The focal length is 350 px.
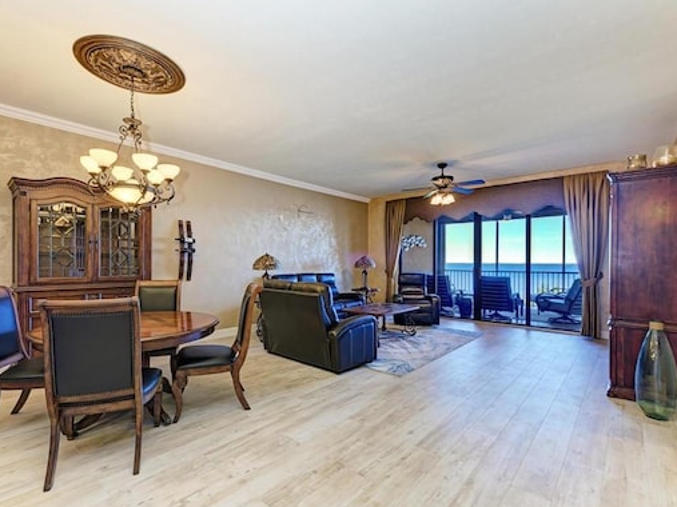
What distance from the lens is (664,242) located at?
332 cm

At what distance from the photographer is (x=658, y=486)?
210 cm

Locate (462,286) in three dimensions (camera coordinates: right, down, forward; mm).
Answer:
(2722, 738, 8021)

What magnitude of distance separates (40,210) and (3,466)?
8.36ft

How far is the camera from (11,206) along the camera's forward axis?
363 cm

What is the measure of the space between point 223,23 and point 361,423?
3.08 meters

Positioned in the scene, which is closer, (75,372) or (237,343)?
(75,372)

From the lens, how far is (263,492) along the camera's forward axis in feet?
6.28

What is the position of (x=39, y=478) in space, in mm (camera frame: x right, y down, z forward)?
(-1775, 1335, 1942)

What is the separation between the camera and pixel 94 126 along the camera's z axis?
162 inches

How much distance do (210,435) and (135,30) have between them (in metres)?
2.93

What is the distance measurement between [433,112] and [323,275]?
4.25 meters

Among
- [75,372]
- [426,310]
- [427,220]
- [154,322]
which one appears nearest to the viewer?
[75,372]

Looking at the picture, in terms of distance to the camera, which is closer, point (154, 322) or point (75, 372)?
point (75, 372)

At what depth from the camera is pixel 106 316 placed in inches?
77.9

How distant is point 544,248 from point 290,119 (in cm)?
551

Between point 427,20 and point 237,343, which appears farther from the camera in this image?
point 237,343

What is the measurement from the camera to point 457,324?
6.99m

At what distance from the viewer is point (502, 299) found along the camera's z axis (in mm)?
7214

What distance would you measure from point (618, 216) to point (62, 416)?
474cm

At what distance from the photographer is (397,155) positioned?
216 inches

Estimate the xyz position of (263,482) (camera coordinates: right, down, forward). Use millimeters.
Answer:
(-442, 1339, 2003)

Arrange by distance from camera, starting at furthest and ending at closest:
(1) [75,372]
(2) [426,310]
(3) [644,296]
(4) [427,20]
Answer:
(2) [426,310], (3) [644,296], (4) [427,20], (1) [75,372]
